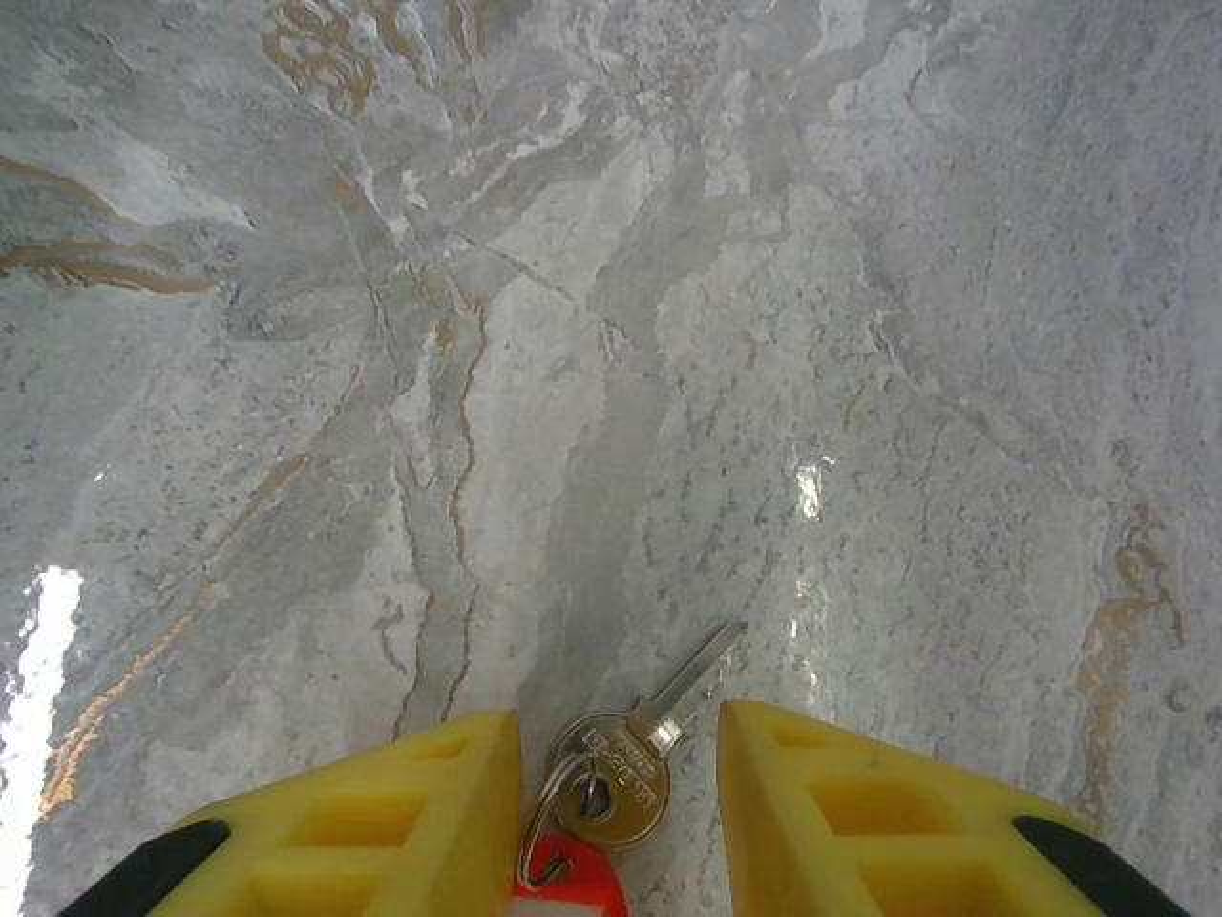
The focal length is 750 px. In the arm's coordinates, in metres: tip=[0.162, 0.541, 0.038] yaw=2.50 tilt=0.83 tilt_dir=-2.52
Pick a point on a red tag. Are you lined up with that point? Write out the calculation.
Red tag: at (564, 881)
Going straight down, the gripper lands at: (594, 740)
Gap right in the picture ≈ -0.003 m
Gap up in the picture ≈ -0.017 m
Picture right, in the arm's axes = (cos(yaw), sin(yaw)) = (cos(2.50), sin(2.50)) = (-0.801, 0.598)
Picture up, in the arm's axes = (-sin(yaw), cos(yaw)) = (-0.598, -0.801)
Move = gap right × picture right + gap up × picture up = -0.003 × (-0.801, 0.598) + (-0.017) × (-0.598, -0.801) = (0.013, 0.012) m
Target = tip + move = (0.162, 0.541) + (0.013, 0.012) = (0.175, 0.553) m
Distance to move = √(0.013² + 0.012²) = 0.018 m
Lined up (within 0.02 m)? 0.018 < 0.02, so yes
